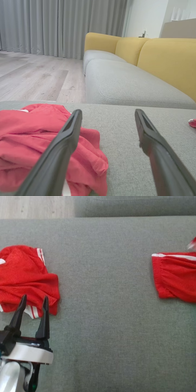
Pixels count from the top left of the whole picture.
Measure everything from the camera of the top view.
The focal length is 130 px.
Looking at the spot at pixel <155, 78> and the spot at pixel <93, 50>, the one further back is the spot at pixel <93, 50>.
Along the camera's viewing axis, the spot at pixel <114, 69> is 104 cm out.
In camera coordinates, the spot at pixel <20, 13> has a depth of 307 cm.
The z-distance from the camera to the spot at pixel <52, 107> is 28 cm.
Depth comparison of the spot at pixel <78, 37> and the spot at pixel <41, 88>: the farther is the spot at pixel <78, 37>.
